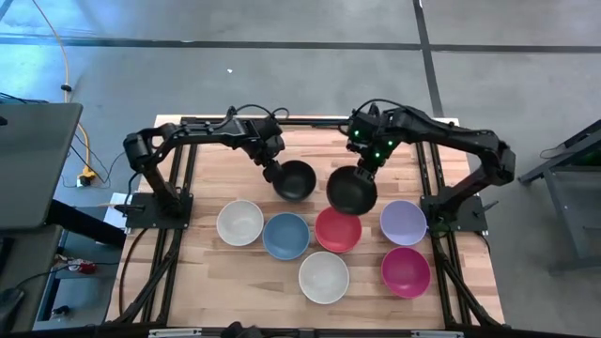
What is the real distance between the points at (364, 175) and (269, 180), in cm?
31.1
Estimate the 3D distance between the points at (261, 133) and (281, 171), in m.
0.133
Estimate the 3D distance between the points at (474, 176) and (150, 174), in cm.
83.3
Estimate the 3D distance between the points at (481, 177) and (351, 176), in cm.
30.8
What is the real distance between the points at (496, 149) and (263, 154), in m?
0.615
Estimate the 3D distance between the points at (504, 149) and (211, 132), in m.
0.704
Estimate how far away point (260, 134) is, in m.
0.874
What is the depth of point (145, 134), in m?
0.726
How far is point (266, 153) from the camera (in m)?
0.950
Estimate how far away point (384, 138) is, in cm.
67.9
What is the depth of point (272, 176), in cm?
93.1
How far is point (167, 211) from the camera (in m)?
0.932
